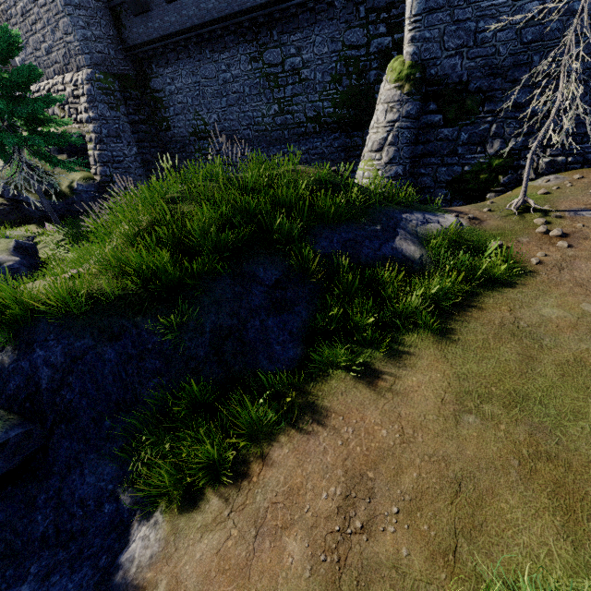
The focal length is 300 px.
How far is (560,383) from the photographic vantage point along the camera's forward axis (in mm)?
4844

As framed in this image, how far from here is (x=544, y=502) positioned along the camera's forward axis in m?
3.70

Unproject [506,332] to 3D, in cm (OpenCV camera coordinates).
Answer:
(420, 74, 588)

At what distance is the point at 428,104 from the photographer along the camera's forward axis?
1240cm

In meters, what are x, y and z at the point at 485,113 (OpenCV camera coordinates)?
(7.65, -7.35, 11.91)

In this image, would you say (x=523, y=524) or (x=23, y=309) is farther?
(x=23, y=309)

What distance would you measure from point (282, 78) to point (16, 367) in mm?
19545

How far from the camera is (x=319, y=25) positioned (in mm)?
15656

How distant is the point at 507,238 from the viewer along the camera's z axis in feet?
27.9

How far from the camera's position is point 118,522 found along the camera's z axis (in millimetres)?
4680

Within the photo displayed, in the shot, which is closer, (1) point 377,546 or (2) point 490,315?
(1) point 377,546

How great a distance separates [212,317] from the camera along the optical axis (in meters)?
6.10

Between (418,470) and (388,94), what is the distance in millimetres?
14069

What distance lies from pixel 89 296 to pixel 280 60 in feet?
60.1

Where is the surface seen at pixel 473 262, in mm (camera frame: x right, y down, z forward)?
(4317, -796, 7176)

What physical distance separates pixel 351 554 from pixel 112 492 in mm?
3939

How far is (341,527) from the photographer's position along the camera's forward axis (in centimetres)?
396

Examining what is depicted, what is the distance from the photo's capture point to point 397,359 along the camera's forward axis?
19.2 feet

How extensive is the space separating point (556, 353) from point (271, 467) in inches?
211

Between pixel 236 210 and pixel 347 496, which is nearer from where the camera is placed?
pixel 347 496

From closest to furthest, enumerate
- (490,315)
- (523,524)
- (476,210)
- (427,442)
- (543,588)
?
(543,588) < (523,524) < (427,442) < (490,315) < (476,210)

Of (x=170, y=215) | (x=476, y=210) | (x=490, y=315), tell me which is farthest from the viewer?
(x=476, y=210)

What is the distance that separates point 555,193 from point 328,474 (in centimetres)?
1228
